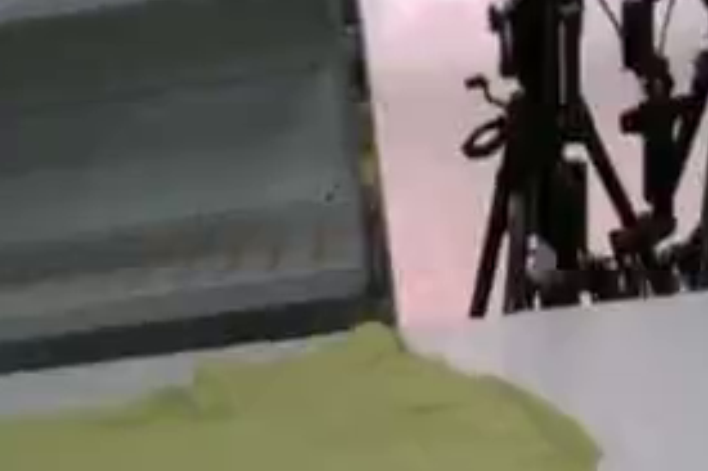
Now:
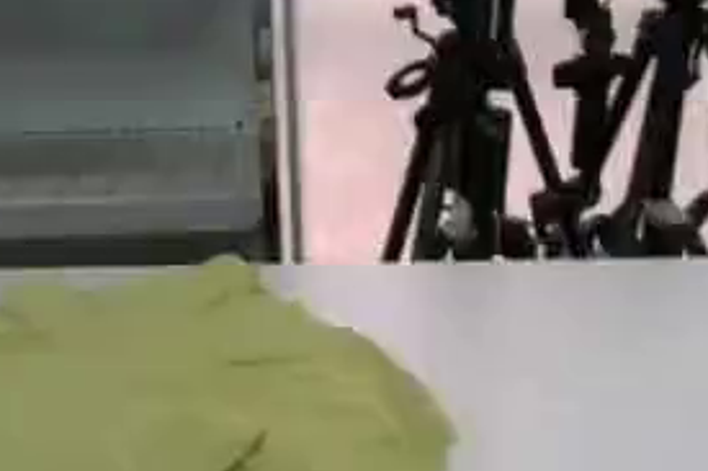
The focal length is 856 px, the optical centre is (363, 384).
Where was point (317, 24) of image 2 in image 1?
[398, 100]
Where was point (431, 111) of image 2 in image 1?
[507, 167]
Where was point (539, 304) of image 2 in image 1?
[649, 339]
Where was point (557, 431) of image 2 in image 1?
[686, 442]
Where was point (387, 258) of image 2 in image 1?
[476, 305]
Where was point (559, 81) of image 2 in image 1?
[626, 127]
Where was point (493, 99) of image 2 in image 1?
[567, 151]
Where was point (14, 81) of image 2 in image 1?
[126, 183]
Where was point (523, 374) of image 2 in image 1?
[648, 399]
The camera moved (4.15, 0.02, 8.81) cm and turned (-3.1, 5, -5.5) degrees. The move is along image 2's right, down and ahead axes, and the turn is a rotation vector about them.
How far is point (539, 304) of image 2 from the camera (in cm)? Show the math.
Same point in image 1: (649, 339)
Lens distortion: small
Corrected for the turn = (649, 339) rotated by (3.1, -5, 5.5) degrees = (574, 318)
Parallax in x = 574 - 539 = 35 px
Pixels from centre = 574 - 363 = 211 px
Depth = (focal length · move right - pixels from centre · move ahead) / parallax = (856 · 4.15 - 211 · 8.81) / 35 = (3552.4 - 1858.91) / 35 = 1693.49 / 35 = 48.4 cm
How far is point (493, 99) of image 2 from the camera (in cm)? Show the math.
Same point in image 1: (567, 151)
Lens distortion: small
Corrected for the turn = (567, 151) rotated by (3.1, -5, 5.5) degrees = (516, 122)
Parallax in x = 516 - 493 = 23 px
Pixels from centre = 516 - 363 = 153 px
Depth = (focal length · move right - pixels from centre · move ahead) / parallax = (856 · 4.15 - 153 · 8.81) / 23 = (3552.4 - 1347.93) / 23 = 2204.47 / 23 = 95.8 cm
